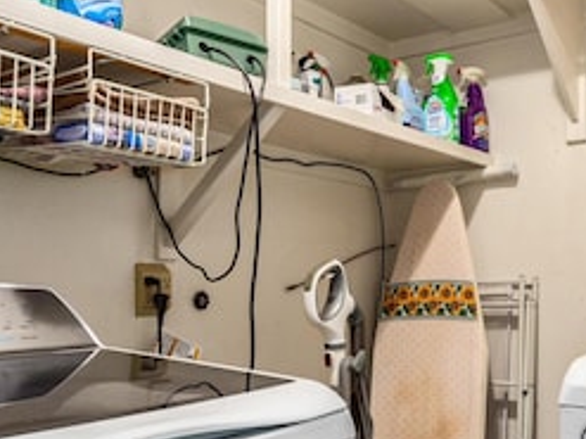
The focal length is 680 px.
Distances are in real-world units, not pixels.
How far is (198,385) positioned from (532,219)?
1.57 meters

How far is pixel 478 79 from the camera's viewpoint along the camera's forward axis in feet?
7.47

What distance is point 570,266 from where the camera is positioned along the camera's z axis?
83.0 inches

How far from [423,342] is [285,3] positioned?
1.15 m

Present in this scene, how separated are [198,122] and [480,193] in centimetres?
124

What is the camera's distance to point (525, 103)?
2277 mm

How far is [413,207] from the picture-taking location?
2.43 meters

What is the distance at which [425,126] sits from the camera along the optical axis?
210cm

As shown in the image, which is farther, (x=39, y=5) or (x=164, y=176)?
(x=164, y=176)

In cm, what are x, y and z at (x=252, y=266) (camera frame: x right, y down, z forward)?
(-10, 14, 199)

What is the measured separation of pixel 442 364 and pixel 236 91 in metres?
1.14

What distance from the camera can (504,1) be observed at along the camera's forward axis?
2.19 m

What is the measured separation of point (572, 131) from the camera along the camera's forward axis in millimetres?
2126

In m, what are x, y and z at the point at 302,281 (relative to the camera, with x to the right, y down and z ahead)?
(0.04, 0.20, 2.16)

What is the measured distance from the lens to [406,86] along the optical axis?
2049 mm

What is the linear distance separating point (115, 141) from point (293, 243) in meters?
0.96

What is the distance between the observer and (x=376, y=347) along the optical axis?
2276 mm

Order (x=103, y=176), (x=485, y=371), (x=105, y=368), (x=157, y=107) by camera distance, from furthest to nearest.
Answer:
(x=485, y=371)
(x=103, y=176)
(x=157, y=107)
(x=105, y=368)

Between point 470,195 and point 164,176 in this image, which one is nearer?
point 164,176

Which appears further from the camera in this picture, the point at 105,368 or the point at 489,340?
the point at 489,340

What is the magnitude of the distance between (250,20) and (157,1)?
1.08ft

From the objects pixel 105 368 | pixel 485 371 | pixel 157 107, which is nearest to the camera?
pixel 105 368

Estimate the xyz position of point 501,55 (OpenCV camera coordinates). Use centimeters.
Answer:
(73, -56, 236)
